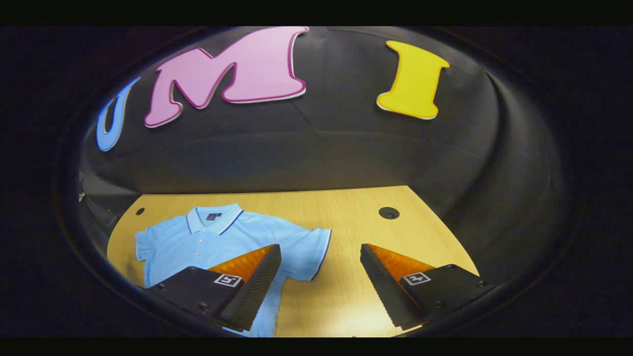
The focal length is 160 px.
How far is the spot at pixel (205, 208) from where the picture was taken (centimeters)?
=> Around 37.6 cm.
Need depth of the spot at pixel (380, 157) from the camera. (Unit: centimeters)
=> Around 38.4 cm.
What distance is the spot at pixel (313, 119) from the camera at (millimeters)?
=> Maybe 298 mm.
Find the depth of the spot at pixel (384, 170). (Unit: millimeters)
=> Looks like 421 mm.
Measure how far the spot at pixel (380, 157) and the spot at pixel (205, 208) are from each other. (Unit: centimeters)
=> Roughly 54.4 cm in a straight line.
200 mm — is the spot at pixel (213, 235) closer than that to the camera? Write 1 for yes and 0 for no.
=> 0
